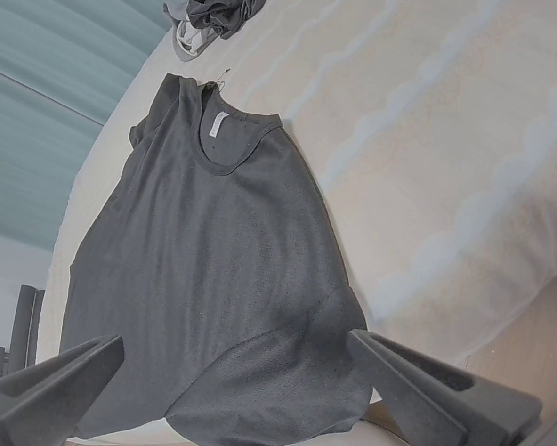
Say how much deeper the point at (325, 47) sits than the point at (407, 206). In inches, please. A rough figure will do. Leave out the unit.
3
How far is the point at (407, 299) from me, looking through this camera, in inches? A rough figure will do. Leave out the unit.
4
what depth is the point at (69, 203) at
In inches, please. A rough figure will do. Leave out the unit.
41
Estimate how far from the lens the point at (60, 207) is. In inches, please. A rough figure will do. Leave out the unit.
64
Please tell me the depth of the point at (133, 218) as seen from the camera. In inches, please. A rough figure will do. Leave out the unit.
12
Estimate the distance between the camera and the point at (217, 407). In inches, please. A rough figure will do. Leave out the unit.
5
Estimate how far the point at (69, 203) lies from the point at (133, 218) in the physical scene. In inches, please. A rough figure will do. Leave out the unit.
47
